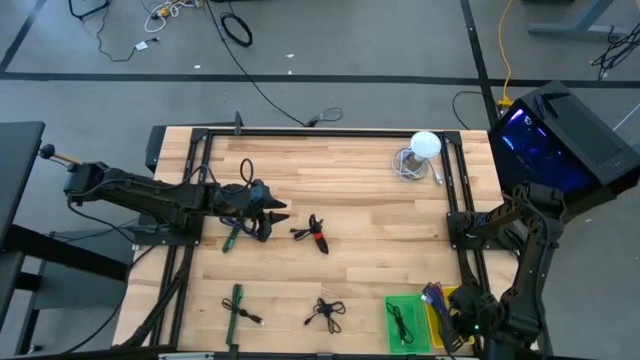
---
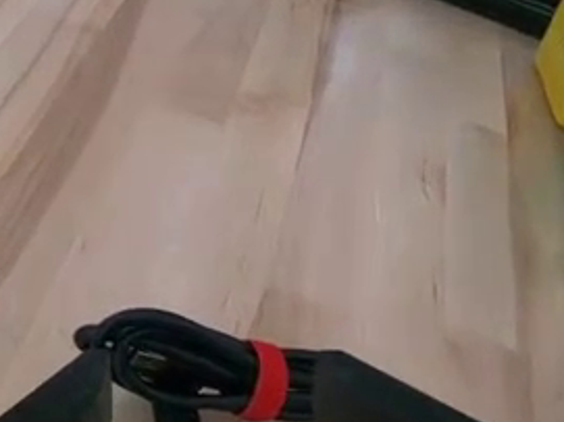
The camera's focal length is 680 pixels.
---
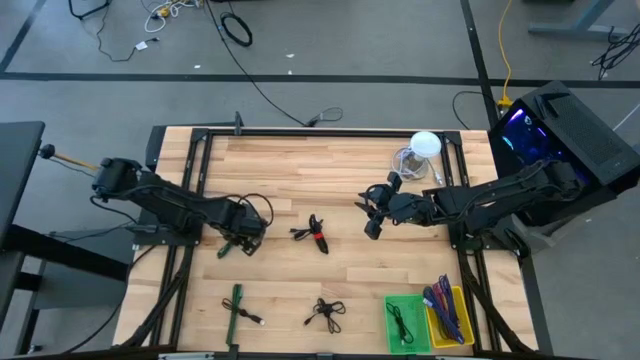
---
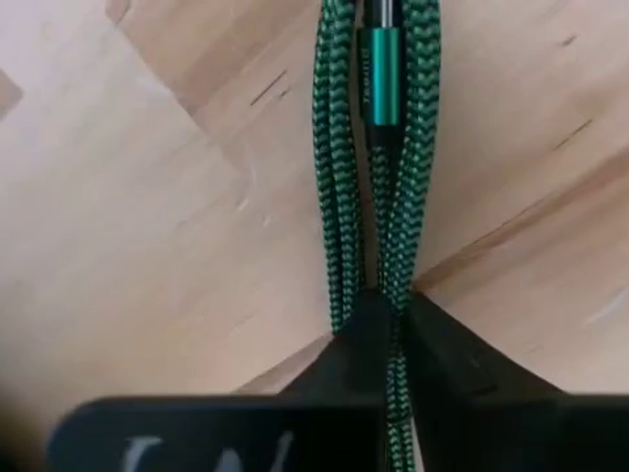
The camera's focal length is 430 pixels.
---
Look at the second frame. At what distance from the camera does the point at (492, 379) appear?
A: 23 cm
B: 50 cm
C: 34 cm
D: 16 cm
C

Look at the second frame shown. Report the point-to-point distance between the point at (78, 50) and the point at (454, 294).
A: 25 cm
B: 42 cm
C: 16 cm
A

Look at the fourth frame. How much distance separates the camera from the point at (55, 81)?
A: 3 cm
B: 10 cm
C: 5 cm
B

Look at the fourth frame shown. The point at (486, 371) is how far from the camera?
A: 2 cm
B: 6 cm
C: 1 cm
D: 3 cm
B

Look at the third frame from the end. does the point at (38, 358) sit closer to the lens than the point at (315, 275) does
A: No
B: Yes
B

